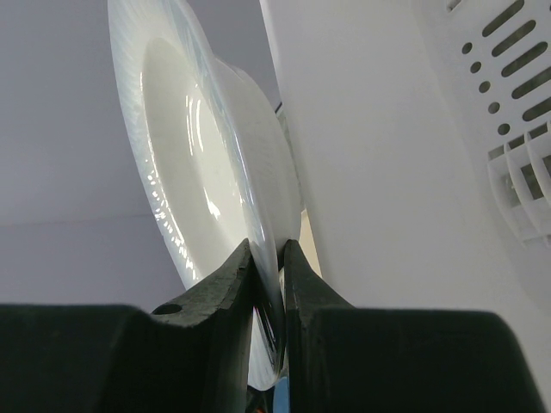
| the surface at [122, 262] / the white plate located at [197, 155] distance | 82.6 cm |
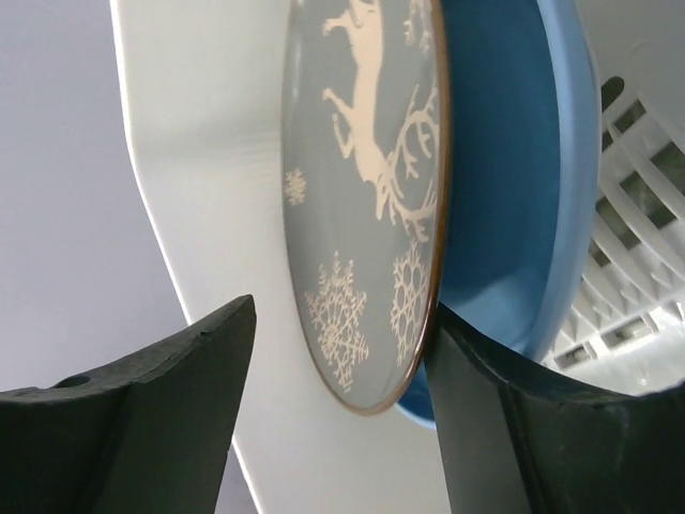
| the surface at [254, 106] / the surface at [58, 78] distance | 17.7 cm |
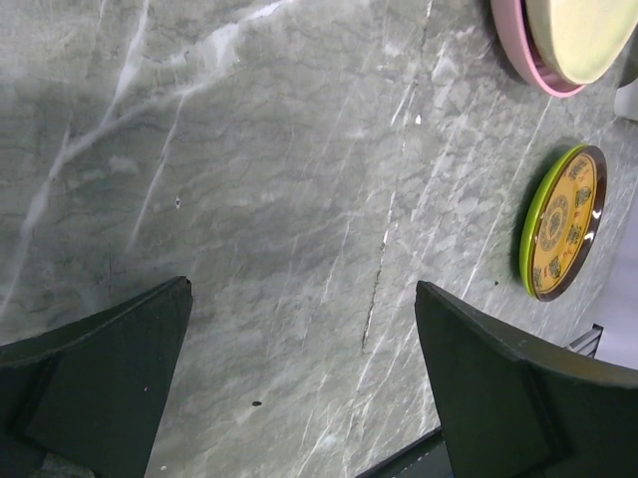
| the pink plate located at [517, 50] / the surface at [251, 447] distance | 26.8 cm |
